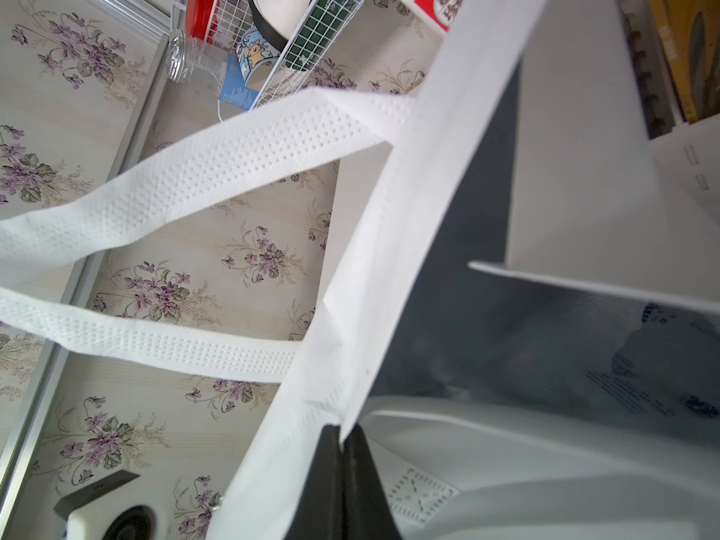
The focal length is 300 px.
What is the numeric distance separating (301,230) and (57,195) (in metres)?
0.413

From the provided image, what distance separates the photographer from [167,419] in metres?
0.484

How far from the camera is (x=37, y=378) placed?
36.9 centimetres

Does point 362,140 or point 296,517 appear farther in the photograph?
point 362,140

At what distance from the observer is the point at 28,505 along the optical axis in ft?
1.229

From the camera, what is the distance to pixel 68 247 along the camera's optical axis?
103 mm

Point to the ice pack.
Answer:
(650, 383)

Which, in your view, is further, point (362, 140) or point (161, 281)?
point (161, 281)

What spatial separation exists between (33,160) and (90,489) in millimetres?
531

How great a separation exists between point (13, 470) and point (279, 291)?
0.432 meters

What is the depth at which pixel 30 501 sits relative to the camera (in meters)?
0.376

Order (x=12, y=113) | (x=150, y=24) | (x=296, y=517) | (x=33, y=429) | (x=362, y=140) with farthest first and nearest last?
1. (x=150, y=24)
2. (x=12, y=113)
3. (x=33, y=429)
4. (x=362, y=140)
5. (x=296, y=517)

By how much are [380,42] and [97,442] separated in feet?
2.467

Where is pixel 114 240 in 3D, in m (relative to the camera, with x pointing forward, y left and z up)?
(0.103, 0.090, 0.010)

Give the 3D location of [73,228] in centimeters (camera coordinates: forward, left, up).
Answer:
(10.1, 10.4, 1.4)

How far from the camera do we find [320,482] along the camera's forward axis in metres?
0.069

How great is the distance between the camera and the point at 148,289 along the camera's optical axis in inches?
19.20

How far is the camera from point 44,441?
390 mm
